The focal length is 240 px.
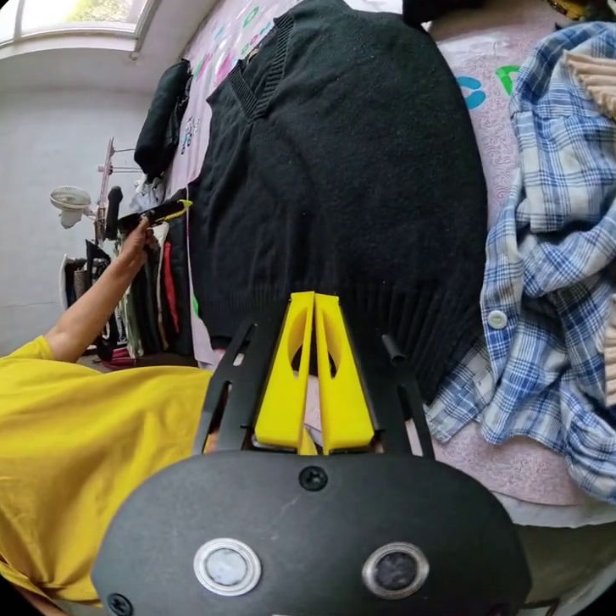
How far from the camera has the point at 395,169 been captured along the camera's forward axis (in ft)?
0.530

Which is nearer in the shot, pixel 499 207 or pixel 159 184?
pixel 499 207

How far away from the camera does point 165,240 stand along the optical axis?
586 millimetres

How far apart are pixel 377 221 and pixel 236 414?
16.9 centimetres

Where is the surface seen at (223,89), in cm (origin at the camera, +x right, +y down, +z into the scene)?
(-18.8, -47.9, 36.4)

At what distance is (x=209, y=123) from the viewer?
43.1 centimetres

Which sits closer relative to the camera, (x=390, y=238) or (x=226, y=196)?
(x=390, y=238)

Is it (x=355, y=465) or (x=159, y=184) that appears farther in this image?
(x=159, y=184)

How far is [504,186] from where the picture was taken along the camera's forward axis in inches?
4.52

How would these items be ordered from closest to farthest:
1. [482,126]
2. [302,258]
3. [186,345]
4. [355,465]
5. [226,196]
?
[355,465] < [482,126] < [302,258] < [226,196] < [186,345]

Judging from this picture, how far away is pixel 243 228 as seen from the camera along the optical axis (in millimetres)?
330

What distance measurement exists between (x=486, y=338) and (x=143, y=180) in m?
1.295

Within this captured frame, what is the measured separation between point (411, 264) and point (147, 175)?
1.135m

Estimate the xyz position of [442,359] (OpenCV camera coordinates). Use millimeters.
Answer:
(95, 37, 150)

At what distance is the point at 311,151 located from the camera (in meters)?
0.216

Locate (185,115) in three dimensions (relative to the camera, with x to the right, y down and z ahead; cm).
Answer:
(-44.5, -68.5, 60.8)

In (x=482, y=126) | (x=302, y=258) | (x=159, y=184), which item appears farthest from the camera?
(x=159, y=184)

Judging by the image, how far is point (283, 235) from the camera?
0.266 metres

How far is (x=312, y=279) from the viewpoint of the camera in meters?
0.238

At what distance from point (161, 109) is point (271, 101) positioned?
0.735 m

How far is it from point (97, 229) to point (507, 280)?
4.584 ft

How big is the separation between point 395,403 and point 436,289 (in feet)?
0.366

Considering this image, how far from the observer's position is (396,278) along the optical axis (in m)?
0.170
